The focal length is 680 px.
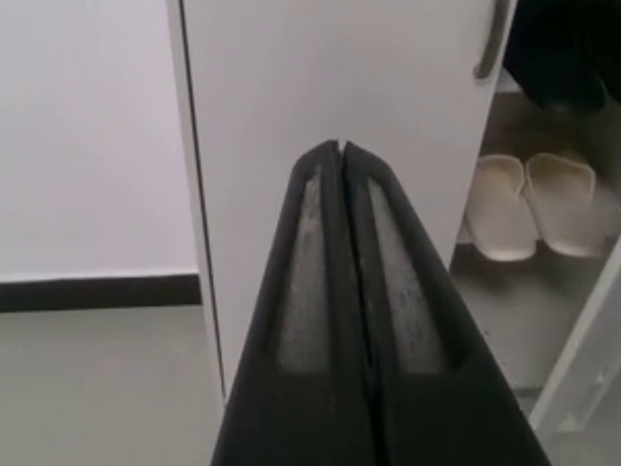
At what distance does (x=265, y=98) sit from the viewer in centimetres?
50.5

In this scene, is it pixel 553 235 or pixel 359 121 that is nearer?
pixel 359 121

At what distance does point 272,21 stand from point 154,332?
0.70 metres

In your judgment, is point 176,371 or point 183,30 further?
point 176,371

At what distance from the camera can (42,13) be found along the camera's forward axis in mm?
722

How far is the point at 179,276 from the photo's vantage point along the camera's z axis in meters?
1.05

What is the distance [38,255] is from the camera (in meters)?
0.99

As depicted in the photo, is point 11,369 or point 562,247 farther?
point 11,369

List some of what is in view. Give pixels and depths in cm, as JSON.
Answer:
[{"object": "cabinet", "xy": [340, 42], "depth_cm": 48.0}]

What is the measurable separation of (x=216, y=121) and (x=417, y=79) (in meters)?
0.16

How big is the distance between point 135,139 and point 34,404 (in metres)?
0.42

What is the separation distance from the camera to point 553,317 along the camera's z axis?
0.97 m

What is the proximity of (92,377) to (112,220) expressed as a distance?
24.0 centimetres

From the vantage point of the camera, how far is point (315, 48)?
48.0 centimetres

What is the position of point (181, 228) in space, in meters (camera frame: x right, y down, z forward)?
(-0.188, -0.007, 0.973)

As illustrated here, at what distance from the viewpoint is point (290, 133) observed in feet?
1.75

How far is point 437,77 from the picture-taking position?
0.52 meters

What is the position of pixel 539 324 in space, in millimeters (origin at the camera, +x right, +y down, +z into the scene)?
(317, 125, 968)
